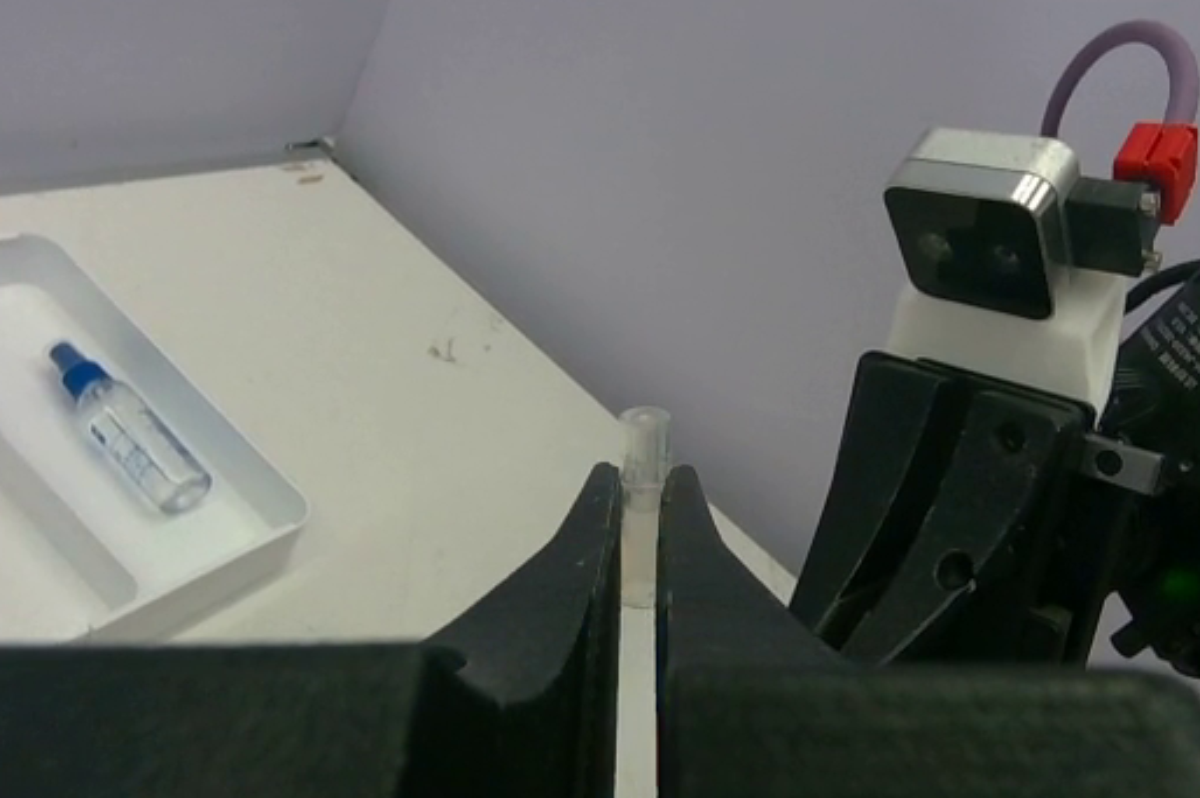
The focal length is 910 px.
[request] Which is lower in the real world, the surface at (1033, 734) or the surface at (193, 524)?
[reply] the surface at (193, 524)
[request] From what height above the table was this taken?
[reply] 46.6 centimetres
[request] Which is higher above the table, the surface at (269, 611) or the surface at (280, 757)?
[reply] the surface at (280, 757)
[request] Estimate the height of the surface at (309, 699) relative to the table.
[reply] 43.3 centimetres
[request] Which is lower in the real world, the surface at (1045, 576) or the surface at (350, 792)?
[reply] the surface at (1045, 576)
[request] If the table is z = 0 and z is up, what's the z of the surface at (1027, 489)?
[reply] 38.5 centimetres
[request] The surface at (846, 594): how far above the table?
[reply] 34.2 centimetres
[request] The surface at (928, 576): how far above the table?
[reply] 36.0 centimetres
